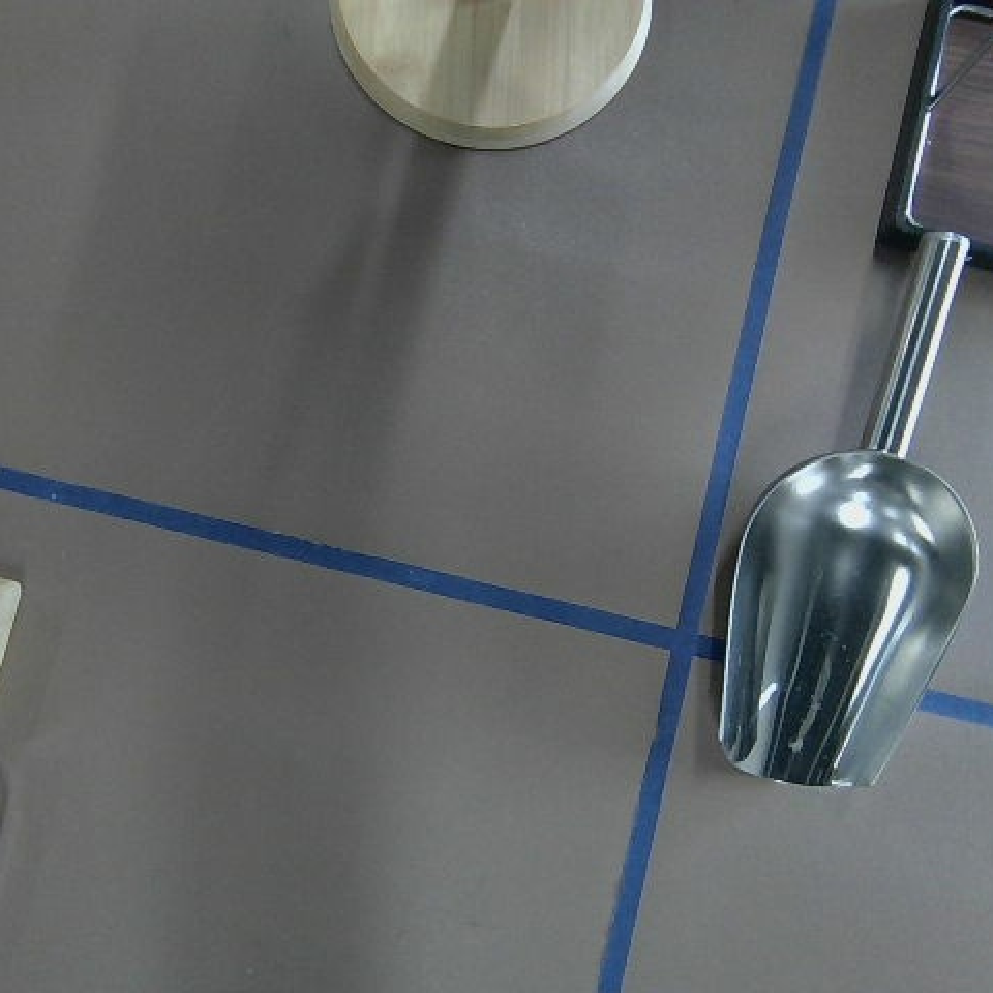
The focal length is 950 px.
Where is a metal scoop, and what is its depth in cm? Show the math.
Pixel: (857, 567)
Edge pixels: (785, 476), (974, 554)
Size in the image = sqrt((974 - 785)^2 + (554 - 476)^2) = 204 px
True size ≈ 8.5 cm
Depth = focal length * true size / size in the image = 950 * 8.5 / 204 = 39.6 cm
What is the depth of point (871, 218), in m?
0.451
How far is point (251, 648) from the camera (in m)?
0.421
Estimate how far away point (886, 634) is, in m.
0.404
